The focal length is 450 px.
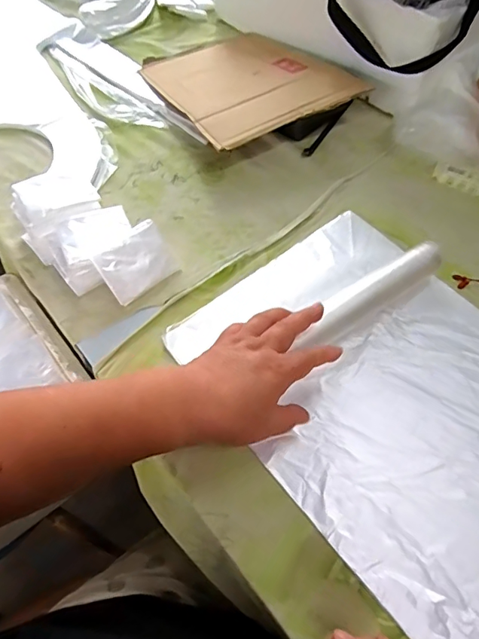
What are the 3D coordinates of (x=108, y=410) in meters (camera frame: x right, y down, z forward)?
(-0.093, 0.065, 0.318)

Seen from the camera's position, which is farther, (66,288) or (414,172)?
(414,172)

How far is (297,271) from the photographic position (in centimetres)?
54.3

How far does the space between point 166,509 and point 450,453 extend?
0.946ft

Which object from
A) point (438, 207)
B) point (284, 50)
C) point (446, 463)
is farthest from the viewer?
point (284, 50)

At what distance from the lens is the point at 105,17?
846 mm

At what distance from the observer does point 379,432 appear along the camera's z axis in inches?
17.54

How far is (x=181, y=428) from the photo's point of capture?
1.092 ft

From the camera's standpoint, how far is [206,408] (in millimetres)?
339

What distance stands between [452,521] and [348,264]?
0.293 meters

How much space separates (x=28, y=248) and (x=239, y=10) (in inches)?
25.98

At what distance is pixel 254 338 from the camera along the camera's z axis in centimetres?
40.2

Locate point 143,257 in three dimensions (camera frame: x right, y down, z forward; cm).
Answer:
(-11.3, -7.3, 52.5)

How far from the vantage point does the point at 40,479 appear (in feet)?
1.000

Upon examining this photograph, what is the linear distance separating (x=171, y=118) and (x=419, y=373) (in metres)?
0.532

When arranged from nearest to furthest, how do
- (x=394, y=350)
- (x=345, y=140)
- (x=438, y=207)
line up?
(x=394, y=350) → (x=438, y=207) → (x=345, y=140)

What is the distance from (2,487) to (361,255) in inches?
17.44

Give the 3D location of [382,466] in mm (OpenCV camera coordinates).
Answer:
(136, 140, 426)

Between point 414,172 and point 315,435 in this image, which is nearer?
point 315,435

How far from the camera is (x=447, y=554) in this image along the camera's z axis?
0.387m

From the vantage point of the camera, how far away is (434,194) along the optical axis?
0.608 m

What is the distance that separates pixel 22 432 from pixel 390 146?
62.1cm

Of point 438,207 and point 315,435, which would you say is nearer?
point 315,435
